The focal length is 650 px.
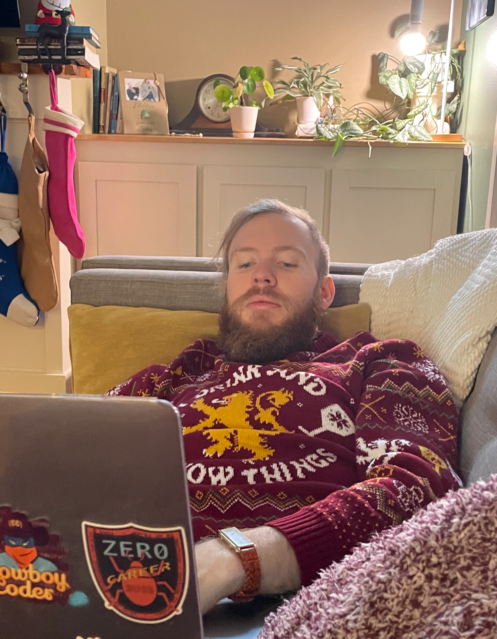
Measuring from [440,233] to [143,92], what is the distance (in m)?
1.72

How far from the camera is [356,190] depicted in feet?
10.5

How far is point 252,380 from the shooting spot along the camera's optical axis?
1223mm

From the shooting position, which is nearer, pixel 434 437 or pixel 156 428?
pixel 156 428

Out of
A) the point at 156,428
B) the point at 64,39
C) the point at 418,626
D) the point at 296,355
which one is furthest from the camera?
the point at 64,39

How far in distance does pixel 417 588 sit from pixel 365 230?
2.73m

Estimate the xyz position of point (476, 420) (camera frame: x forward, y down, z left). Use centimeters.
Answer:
(112, 18, -40)

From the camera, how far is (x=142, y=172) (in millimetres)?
3254

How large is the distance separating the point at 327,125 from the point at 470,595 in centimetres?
289

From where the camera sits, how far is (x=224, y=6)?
3.63m

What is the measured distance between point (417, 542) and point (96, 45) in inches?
98.0

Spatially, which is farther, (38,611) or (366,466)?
(366,466)

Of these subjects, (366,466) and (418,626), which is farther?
(366,466)

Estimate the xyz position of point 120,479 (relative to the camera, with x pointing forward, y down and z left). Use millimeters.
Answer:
(489, 121, 97)

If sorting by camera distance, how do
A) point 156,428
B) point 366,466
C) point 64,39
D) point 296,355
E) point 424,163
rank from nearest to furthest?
1. point 156,428
2. point 366,466
3. point 296,355
4. point 64,39
5. point 424,163

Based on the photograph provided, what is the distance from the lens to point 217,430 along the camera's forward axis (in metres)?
1.13

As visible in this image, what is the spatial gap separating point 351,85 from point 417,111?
0.50m

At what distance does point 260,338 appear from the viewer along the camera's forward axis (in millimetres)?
1393

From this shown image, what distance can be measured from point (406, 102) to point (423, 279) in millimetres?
2422

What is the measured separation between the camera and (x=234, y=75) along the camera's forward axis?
369 centimetres

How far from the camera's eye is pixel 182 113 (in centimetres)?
373

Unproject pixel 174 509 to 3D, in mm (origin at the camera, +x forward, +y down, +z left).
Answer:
(492, 145, 57)

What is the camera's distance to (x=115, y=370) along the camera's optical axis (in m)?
1.56
